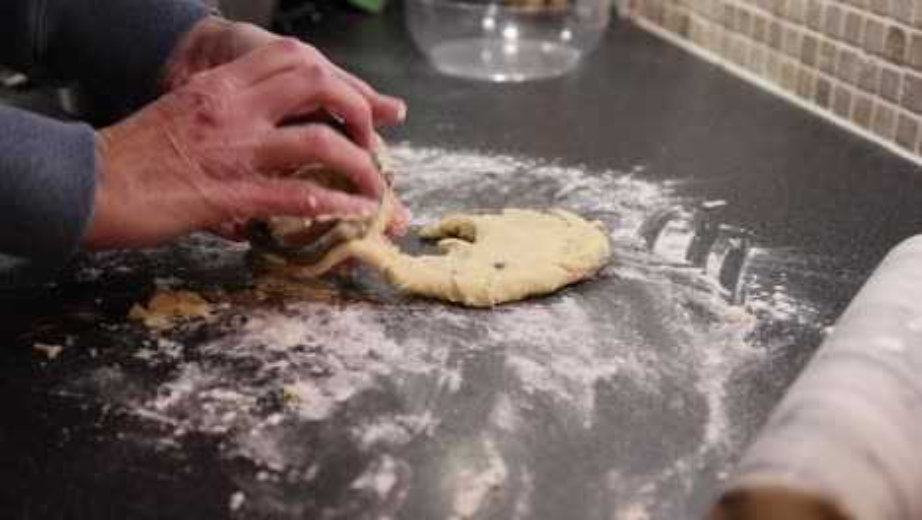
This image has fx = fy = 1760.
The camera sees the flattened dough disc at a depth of 923 millimeters.
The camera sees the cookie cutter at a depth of 886 millimeters.
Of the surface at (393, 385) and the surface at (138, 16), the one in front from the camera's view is the surface at (393, 385).
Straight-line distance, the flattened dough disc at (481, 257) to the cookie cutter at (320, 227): 91 millimeters.
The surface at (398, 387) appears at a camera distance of 823 millimeters.
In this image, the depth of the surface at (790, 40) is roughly 1222 millimeters.
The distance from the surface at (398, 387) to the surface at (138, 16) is 289 millimeters.
